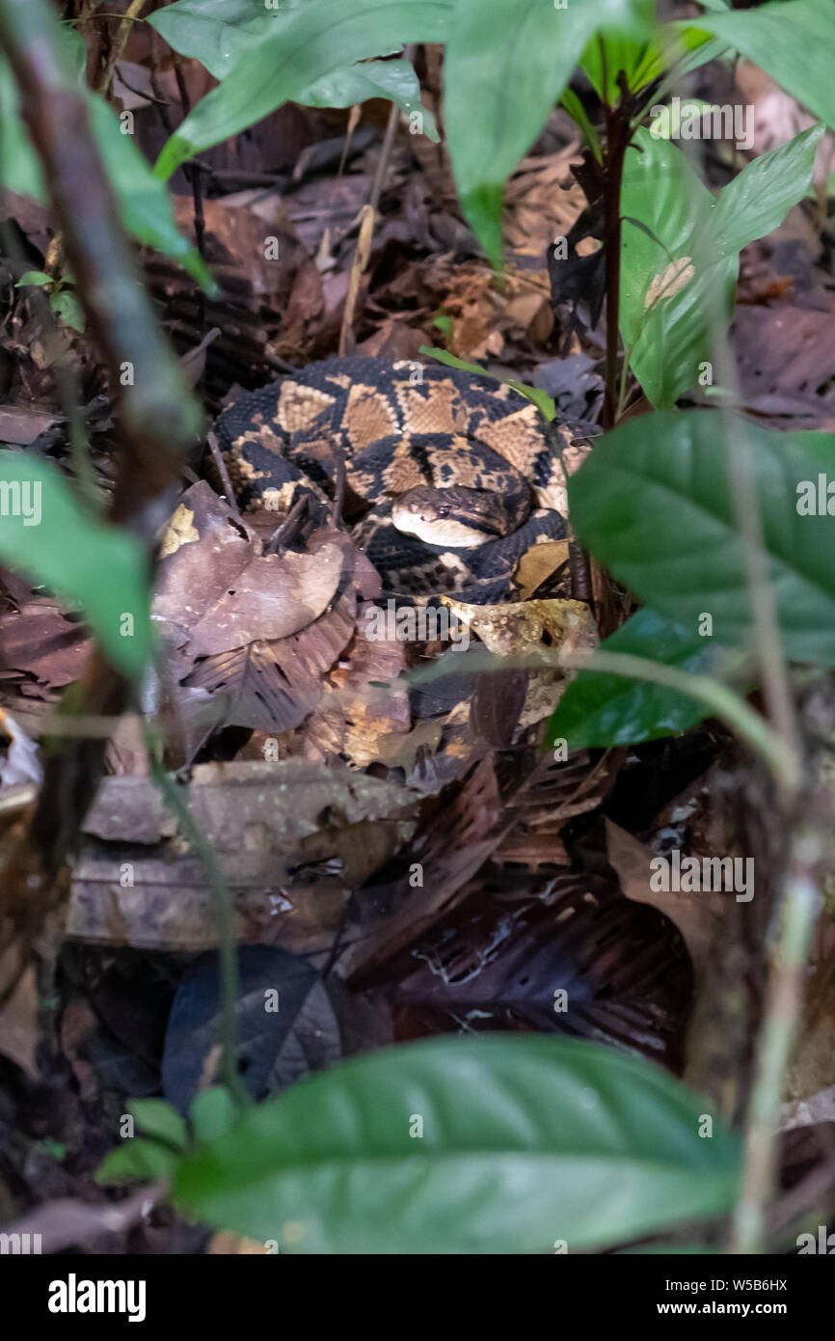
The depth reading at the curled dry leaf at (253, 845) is eighty-six centimetres.
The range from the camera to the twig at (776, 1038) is fifty-five centimetres.
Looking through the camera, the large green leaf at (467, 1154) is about fifty-eight centimetres away.
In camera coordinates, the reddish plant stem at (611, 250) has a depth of ninety-three centimetres.
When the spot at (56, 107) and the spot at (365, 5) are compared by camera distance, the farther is the spot at (365, 5).
